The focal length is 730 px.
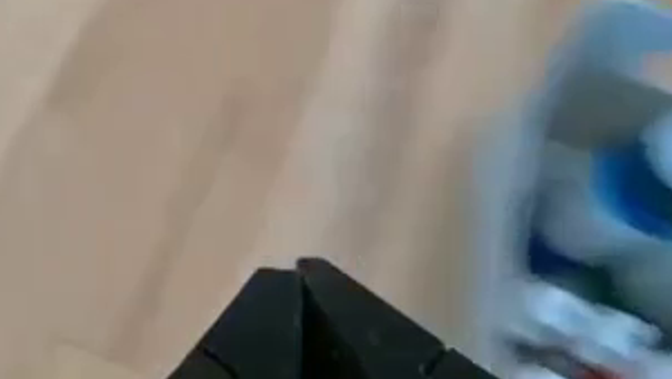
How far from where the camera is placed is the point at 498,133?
0.317 m

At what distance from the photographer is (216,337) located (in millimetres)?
77

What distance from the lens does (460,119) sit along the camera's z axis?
31.3cm

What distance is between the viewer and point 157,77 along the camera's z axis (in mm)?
277

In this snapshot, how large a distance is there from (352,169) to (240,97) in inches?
2.06

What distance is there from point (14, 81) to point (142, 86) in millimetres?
48

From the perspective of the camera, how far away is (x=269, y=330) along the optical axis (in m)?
0.080

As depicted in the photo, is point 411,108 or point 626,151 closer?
point 626,151

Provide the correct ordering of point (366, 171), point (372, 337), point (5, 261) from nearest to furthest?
point (372, 337)
point (5, 261)
point (366, 171)

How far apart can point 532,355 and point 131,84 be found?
0.563 feet

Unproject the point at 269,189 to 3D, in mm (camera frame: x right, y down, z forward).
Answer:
(-26, 0, 275)

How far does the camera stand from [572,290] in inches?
10.57

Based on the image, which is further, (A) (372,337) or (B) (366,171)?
(B) (366,171)

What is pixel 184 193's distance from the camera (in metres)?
0.264

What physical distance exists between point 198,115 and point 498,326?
131 millimetres

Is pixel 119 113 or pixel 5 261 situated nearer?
pixel 5 261

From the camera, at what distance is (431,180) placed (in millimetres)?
298

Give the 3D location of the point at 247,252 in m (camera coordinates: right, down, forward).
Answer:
(-0.033, 0.023, 0.263)

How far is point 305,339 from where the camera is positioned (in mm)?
87

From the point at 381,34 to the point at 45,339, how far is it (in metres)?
0.185

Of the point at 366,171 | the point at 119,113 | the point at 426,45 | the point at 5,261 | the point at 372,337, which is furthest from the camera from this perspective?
the point at 426,45

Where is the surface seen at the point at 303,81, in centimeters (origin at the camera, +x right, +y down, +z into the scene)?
(-1.4, -4.4, 29.7)

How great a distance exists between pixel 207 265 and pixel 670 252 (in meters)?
0.153
